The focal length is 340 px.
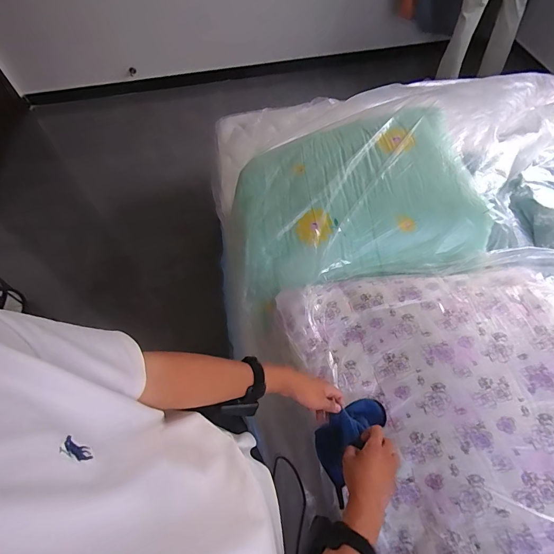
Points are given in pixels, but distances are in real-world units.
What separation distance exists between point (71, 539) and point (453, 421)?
2.082 ft

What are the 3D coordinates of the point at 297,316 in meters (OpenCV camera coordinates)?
(0.051, 0.098, 0.855)

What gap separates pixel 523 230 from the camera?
1118 mm

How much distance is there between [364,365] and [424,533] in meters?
0.305

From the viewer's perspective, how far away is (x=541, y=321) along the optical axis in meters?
0.709

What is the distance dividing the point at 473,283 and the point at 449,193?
0.244 metres

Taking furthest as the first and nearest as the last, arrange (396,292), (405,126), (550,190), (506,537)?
(550,190) → (405,126) → (396,292) → (506,537)

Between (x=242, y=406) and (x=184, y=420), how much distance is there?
124 mm

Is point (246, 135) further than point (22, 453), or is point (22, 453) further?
point (246, 135)

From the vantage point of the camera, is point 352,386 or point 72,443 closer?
point 72,443

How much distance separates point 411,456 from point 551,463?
22.2 centimetres

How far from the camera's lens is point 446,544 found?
0.582 m

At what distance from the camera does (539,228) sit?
110.9 cm

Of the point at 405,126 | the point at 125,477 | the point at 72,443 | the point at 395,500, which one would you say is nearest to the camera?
the point at 72,443

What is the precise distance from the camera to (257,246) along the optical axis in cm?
99.8

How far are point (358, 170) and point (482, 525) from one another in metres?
0.816

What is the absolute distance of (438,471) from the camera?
62.5cm

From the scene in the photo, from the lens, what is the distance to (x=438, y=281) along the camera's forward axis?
2.731 feet

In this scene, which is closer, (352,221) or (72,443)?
(72,443)

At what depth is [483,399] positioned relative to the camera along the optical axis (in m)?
0.641

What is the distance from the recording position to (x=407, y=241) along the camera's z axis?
89.4 centimetres

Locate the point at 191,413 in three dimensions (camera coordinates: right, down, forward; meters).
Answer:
(-0.127, 0.205, 0.517)

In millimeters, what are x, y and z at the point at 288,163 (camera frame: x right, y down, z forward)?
(37, -353, 1077)
